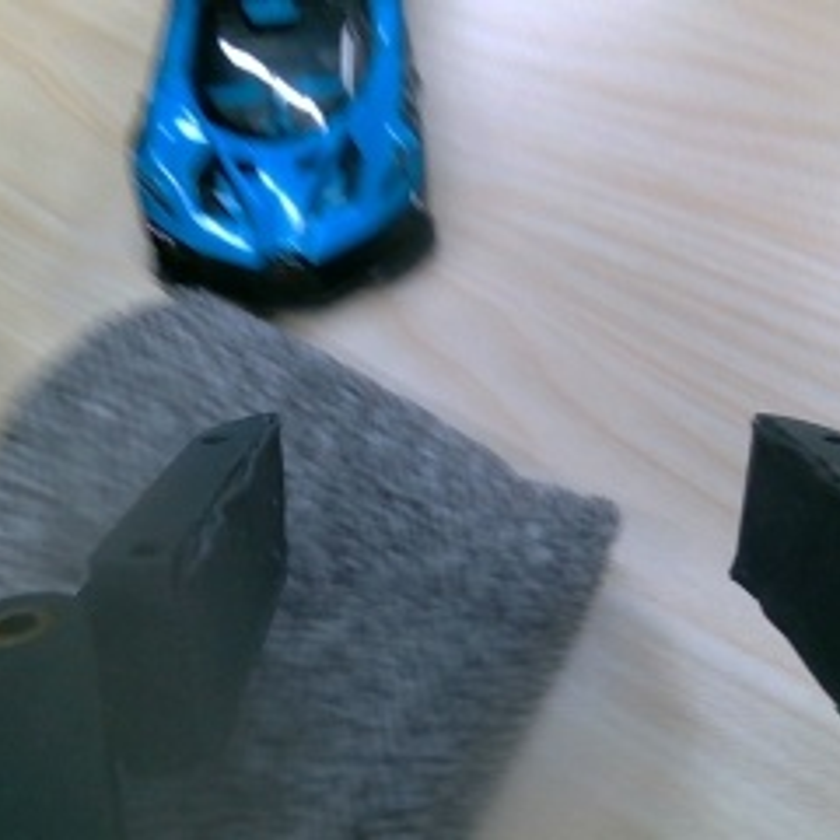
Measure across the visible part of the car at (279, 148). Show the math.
Physical size ≈ 6.4 cm
Endpoints: (134, 148), (421, 148)
Size in pixels = 421 - 134 = 287 px
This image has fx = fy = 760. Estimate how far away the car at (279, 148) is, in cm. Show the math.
Depth = focal length · physical size / size in pixels = 760 · 6.4 / 287 = 16.9 cm
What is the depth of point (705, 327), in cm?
16.7
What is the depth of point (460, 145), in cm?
19.9
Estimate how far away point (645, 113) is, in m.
0.203
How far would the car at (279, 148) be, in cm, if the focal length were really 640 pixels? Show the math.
Depth = focal length · physical size / size in pixels = 640 · 6.4 / 287 = 14.3 cm
